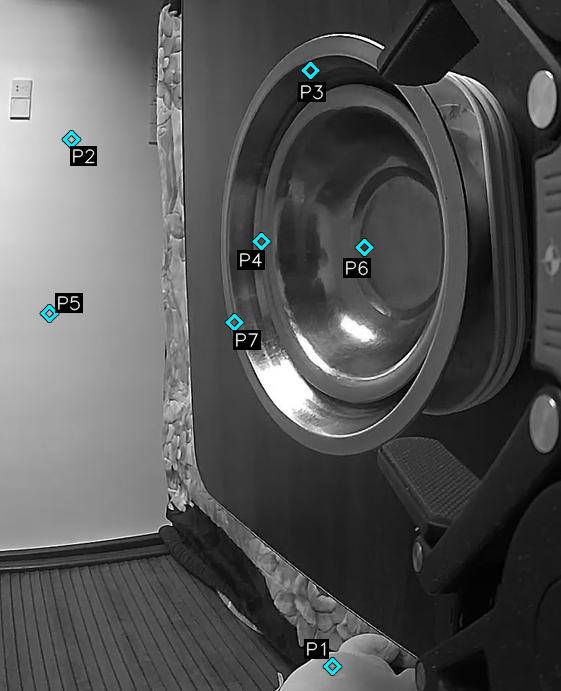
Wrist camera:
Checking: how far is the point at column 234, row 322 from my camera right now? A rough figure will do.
11 inches

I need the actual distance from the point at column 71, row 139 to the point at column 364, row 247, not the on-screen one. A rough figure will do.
80 inches

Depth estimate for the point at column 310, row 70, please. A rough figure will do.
8 inches

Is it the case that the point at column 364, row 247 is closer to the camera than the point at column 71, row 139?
Yes

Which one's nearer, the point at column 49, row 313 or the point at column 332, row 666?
The point at column 332, row 666

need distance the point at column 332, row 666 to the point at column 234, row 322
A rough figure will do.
22 inches

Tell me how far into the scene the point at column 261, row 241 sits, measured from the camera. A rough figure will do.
11 inches

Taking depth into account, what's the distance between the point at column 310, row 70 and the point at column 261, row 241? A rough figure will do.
4 inches

